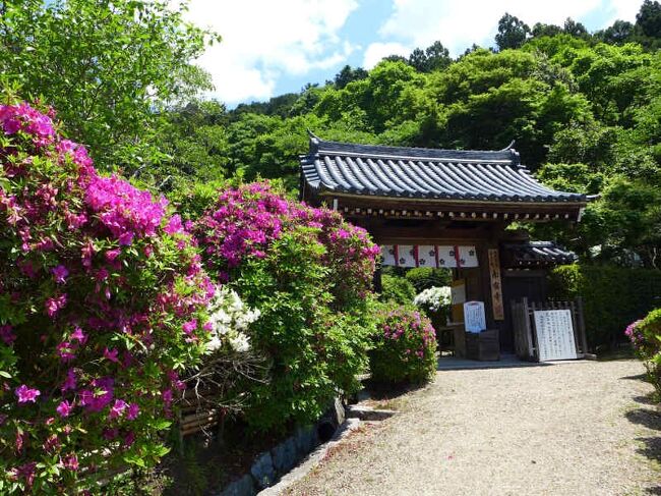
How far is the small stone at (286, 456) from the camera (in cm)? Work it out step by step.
Edge pixels: (286, 438), (286, 472)
Physical span ≈ 34.3 cm
Apparent span = 472 − 438 = 34 px
Focal length ≈ 480 px
Depth = focal length × physical span ÷ apparent span = 480 × 34.3 ÷ 34 = 484.2 cm
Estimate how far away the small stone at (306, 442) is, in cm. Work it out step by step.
Edge pixels: (306, 426), (306, 455)
Physical span ≈ 33.5 cm
Apparent span = 455 − 426 = 29 px
Depth = focal length × physical span ÷ apparent span = 480 × 33.5 ÷ 29 = 554.5 cm
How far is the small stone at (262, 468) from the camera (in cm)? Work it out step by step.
Edge pixels: (262, 453), (262, 489)
Physical span ≈ 33.9 cm
Apparent span = 489 − 453 = 36 px
Depth = focal length × physical span ÷ apparent span = 480 × 33.9 ÷ 36 = 452.0 cm
